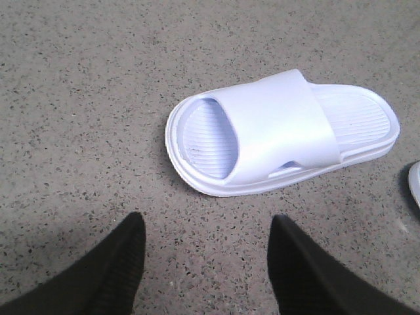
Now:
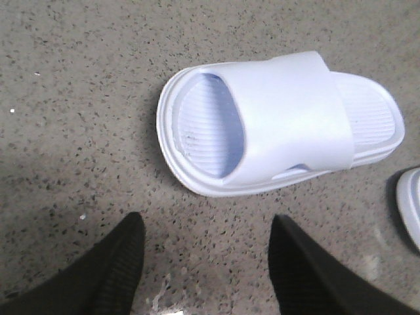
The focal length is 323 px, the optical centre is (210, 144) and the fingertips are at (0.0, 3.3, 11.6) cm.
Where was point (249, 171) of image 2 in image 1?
[245, 171]
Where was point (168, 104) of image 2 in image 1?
[173, 124]
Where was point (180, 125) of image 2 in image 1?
[185, 141]
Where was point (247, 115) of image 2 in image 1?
[237, 126]
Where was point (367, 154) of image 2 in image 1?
[361, 151]
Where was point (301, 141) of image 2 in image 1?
[287, 142]
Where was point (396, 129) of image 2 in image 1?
[391, 127]
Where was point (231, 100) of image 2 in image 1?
[225, 116]
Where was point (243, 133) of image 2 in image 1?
[238, 142]
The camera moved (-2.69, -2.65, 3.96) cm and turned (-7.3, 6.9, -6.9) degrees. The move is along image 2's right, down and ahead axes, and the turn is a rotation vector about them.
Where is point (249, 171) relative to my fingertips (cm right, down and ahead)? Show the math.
Match in image 1: (245, 171)
Lens distortion: small
Corrected for the turn = (245, 171) rotated by (7.3, -6.9, 6.9) degrees = (205, 131)
Shift in x = 205 - 249 = -44 px
Pixels from centre = 205 - 210 = -5 px
Depth = (focal length * move right - pixels from centre * move ahead) / shift = (323 * (-2.69) - (-5) * 3.96) / (-44) = (-868.87 - (-19.8)) / (-44) = -849.07 / (-44) = 19.3 cm
Right of the camera = (x - centre x) * depth / focal length = (249 - 210) * 19.3 / 323 = 2.3 cm
Down from the camera = (y - centre y) * depth / focal length = (171 - 144) * 19.3 / 323 = 1.6 cm
Offset = (right, down, depth) - fingertips = (2.3, 1.6, 19.3) - (0.0, 3.3, 11.6) = (2.3, -1.7, 7.7) cm
Between the fingers? no
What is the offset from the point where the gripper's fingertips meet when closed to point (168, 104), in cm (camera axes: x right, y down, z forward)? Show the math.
Match in image 1: (173, 124)
Lens distortion: small
Corrected for the turn = (173, 124) rotated by (7.3, -6.9, 6.9) degrees = (137, 74)
Shift in x = 137 - 168 = -31 px
Pixels from centre = 137 - 210 = -73 px
Depth = (focal length * move right - pixels from centre * move ahead) / shift = (323 * (-2.69) - (-73) * 3.96) / (-31) = (-868.87 - (-289.08)) / (-31) = -579.79 / (-31) = 18.7 cm
Right of the camera = (x - centre x) * depth / focal length = (168 - 210) * 18.7 / 323 = -2.4 cm
Down from the camera = (y - centre y) * depth / focal length = (104 - 144) * 18.7 / 323 = -2.3 cm
Offset = (right, down, depth) - fingertips = (-2.4, -2.3, 18.7) - (0.0, 3.3, 11.6) = (-2.4, -5.6, 7.1) cm
Between the fingers? no
